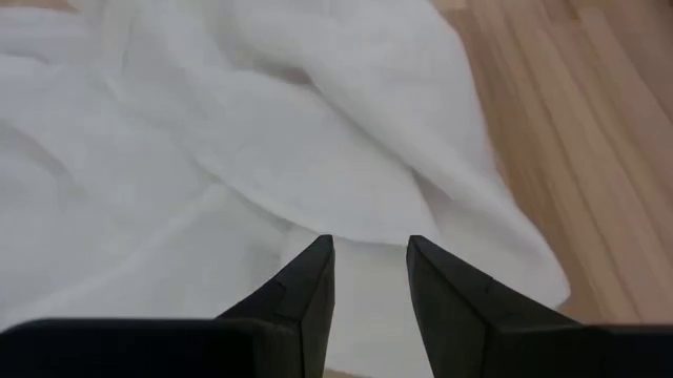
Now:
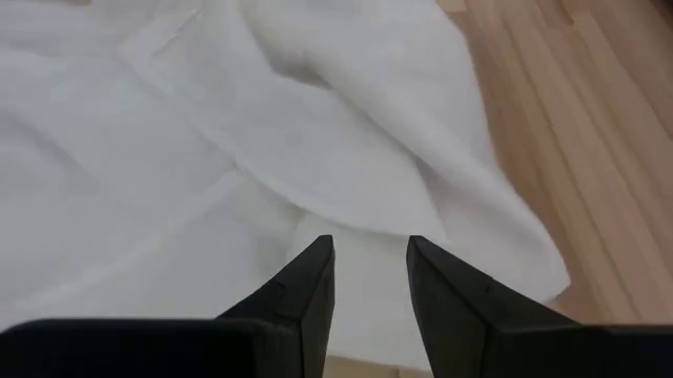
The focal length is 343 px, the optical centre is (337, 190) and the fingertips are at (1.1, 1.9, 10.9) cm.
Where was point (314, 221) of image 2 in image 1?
[299, 235]
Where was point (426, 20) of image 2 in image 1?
[419, 23]
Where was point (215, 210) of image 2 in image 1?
[199, 225]
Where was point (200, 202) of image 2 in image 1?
[184, 217]
